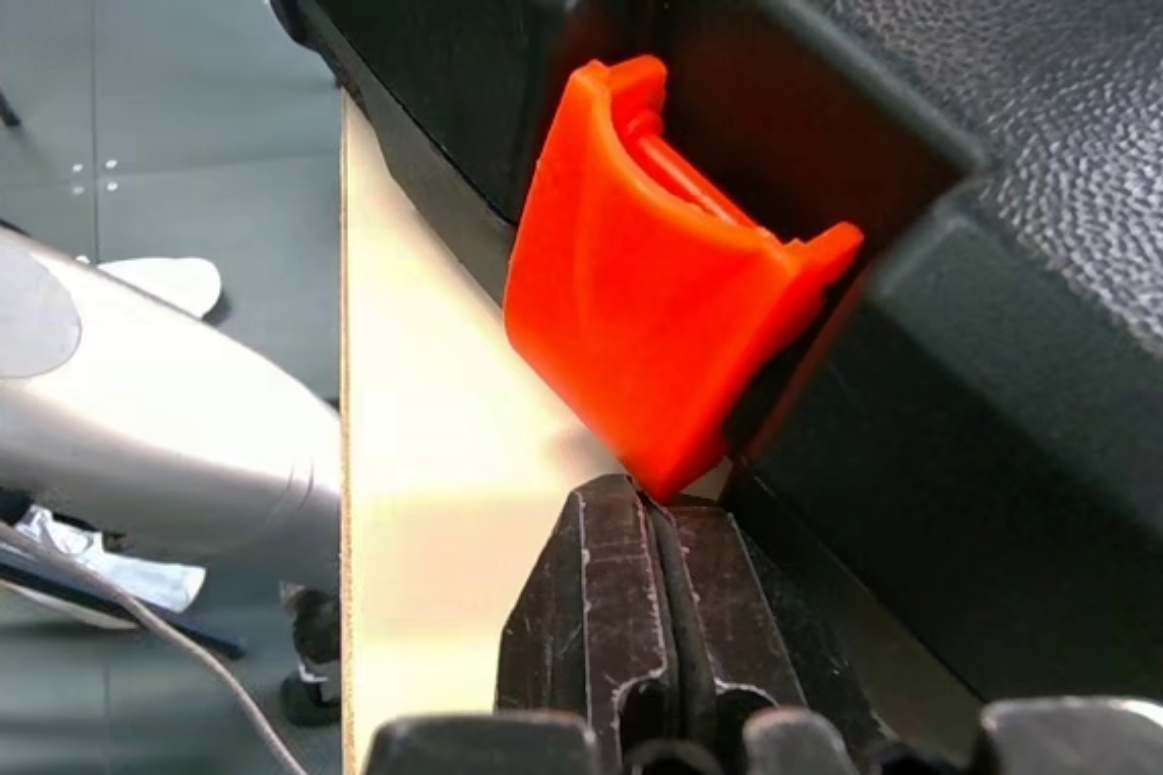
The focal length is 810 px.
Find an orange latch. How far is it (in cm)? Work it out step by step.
Pixel: (661, 346)
Opposite edges: (534, 175), (761, 367)
Size in pixels = √((761 − 534)² + (367 − 175)²) = 297 px
Actual size ≈ 3.0 cm
Distance from the camera = focal length × actual size ÷ size in pixels = 810 × 3.0 ÷ 297 = 8.2 cm
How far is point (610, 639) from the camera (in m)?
0.066
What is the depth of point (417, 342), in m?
0.118
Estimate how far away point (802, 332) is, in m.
0.073
